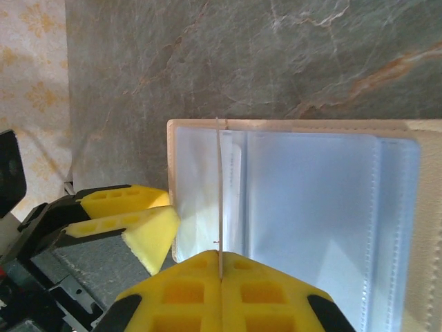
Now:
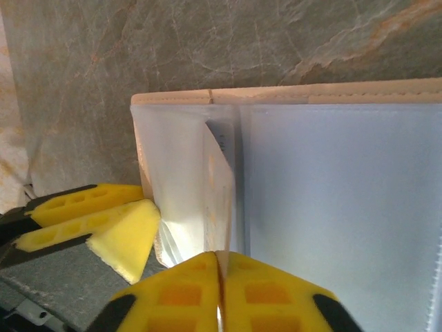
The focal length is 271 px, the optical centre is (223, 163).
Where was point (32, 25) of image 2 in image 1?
[92, 47]
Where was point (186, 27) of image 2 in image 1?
[218, 66]
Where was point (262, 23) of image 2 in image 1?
[275, 71]
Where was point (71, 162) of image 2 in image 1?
[111, 165]
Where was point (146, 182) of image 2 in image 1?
[172, 189]
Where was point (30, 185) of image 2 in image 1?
[70, 182]
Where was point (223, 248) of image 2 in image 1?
moved
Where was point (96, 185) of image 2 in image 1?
[131, 186]
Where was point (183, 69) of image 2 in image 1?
[213, 98]
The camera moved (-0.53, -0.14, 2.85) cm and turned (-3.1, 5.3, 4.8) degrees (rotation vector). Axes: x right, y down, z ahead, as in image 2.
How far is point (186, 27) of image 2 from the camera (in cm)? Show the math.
Match in image 1: (218, 66)
Lens distortion: small
Corrected for the turn = (218, 66) rotated by (3.1, -5.3, -4.8) degrees = (183, 50)
Parallax in y = 50 - 27 = 23 px
Pixels from centre = 50 - 163 = -113 px
Depth = (focal length · move down - pixels from centre · move ahead) / parallax = (271 · (-0.14) - (-113) · 2.85) / 23 = (-37.94 - (-322.05)) / 23 = 284.11 / 23 = 12.4 cm
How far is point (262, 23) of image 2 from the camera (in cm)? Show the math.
Match in image 1: (275, 71)
Lens distortion: small
Corrected for the turn = (275, 71) rotated by (3.1, -5.3, -4.8) degrees = (242, 53)
Parallax in y = 53 - 23 = 30 px
Pixels from centre = 53 - 163 = -110 px
Depth = (focal length · move down - pixels from centre · move ahead) / parallax = (271 · (-0.14) - (-110) · 2.85) / 30 = (-37.94 - (-313.5)) / 30 = 275.56 / 30 = 9.2 cm
